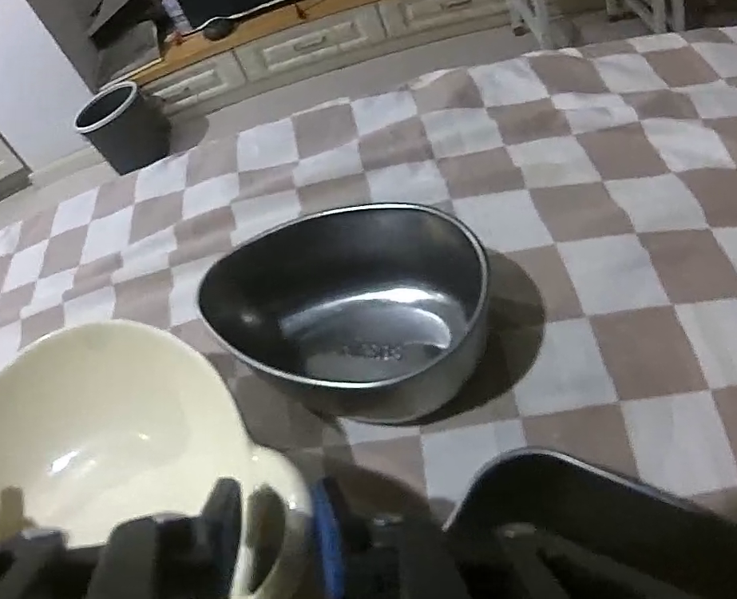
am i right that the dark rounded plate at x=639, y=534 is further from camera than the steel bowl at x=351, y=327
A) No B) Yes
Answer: A
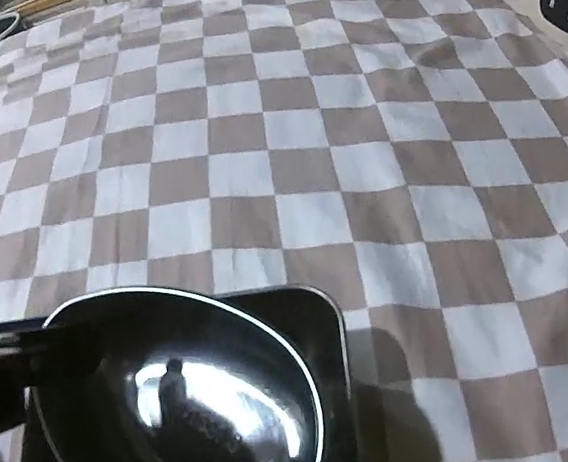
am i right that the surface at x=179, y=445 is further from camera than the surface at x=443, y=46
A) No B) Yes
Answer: A
